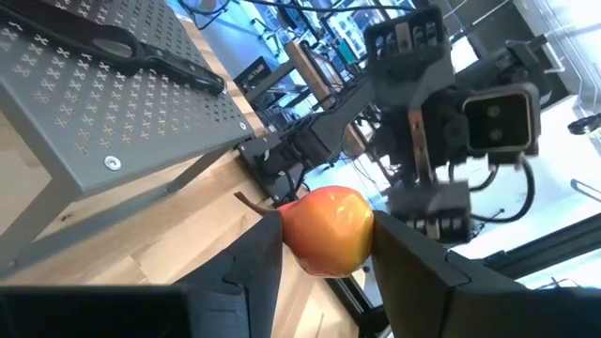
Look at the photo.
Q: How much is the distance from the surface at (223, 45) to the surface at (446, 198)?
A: 312.9 centimeters.
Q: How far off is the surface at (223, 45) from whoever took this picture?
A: 295.8 centimeters.
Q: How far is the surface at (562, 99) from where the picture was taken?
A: 347.6 centimeters.
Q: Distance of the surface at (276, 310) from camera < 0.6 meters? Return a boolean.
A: True
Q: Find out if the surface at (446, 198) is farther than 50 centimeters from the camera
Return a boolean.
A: False
